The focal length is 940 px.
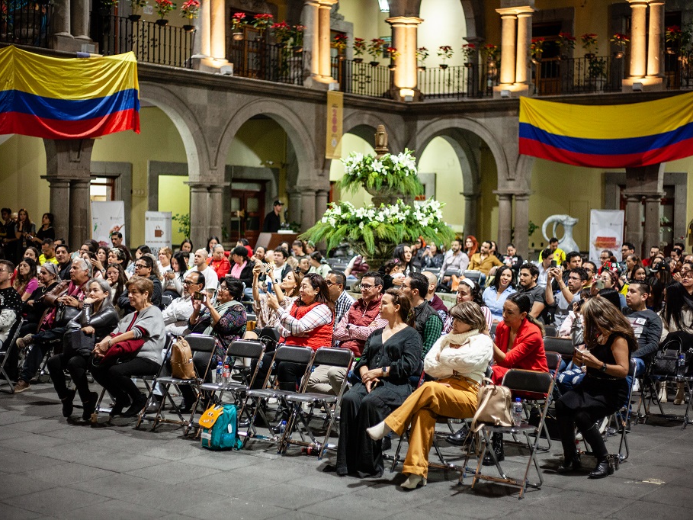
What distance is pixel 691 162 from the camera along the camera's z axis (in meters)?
22.0

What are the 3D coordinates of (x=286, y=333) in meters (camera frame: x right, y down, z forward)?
(-0.50, 0.61, 7.82)

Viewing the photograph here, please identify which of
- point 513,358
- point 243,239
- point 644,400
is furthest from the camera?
point 243,239

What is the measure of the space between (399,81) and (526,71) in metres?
2.95

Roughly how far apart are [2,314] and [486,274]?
8543mm

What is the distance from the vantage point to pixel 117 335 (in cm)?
795

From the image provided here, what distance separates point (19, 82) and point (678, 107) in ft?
37.6

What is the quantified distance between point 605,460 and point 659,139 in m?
12.7

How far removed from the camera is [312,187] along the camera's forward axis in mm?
19899

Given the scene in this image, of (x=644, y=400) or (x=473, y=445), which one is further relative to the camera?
(x=644, y=400)

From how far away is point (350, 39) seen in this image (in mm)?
24203

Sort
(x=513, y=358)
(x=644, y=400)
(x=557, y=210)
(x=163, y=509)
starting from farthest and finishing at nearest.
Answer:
(x=557, y=210) → (x=644, y=400) → (x=513, y=358) → (x=163, y=509)

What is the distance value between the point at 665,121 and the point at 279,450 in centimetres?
1314

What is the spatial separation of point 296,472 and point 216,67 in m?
12.8

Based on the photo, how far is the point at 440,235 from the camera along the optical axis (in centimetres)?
1070

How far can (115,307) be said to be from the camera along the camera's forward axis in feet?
29.6

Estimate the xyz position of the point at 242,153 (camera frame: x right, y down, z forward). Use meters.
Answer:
(-2.44, -2.51, 22.29)

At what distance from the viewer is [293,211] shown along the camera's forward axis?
2280 centimetres

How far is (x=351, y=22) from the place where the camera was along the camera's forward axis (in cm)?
2441

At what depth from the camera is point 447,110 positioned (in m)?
21.3

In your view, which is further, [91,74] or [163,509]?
[91,74]

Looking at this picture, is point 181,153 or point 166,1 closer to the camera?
point 166,1

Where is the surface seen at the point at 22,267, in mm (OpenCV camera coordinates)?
(-3536, 79, 10341)
